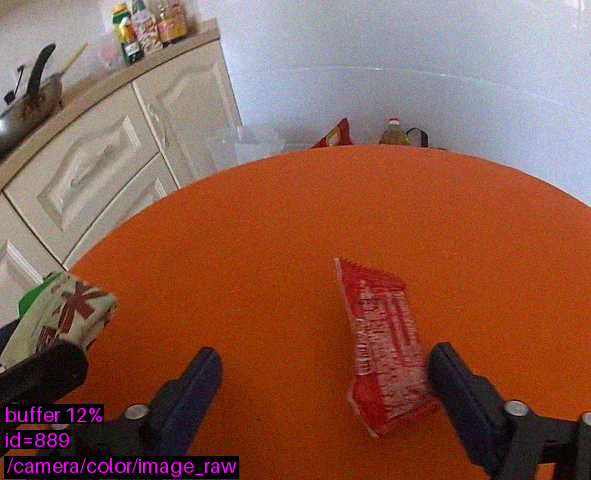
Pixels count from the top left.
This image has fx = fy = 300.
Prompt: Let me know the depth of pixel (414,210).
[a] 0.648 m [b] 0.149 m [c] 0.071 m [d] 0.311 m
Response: b

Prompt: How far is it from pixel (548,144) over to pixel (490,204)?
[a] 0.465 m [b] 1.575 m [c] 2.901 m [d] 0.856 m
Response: d

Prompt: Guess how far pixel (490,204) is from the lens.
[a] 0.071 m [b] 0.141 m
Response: b

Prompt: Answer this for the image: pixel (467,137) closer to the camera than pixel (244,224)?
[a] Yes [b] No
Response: b

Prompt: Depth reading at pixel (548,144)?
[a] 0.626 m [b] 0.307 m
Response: a

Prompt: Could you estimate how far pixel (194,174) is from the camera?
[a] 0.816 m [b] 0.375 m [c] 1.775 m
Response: a

